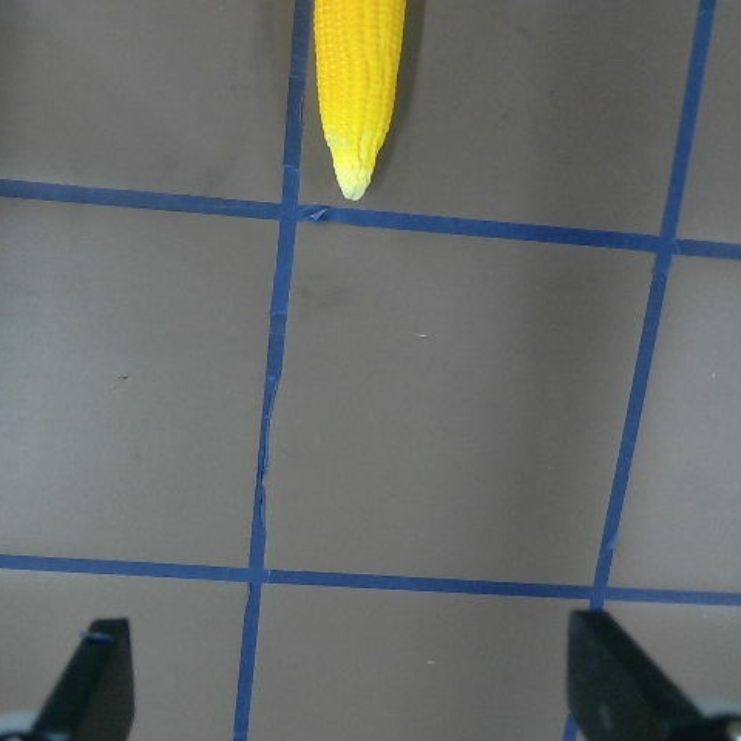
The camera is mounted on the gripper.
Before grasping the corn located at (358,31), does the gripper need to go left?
no
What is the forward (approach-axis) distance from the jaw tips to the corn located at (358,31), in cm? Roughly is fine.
23 centimeters.
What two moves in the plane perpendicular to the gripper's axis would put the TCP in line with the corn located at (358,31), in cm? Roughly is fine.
Right 2 centimeters, up 21 centimeters.
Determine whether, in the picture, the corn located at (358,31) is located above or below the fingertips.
Above.
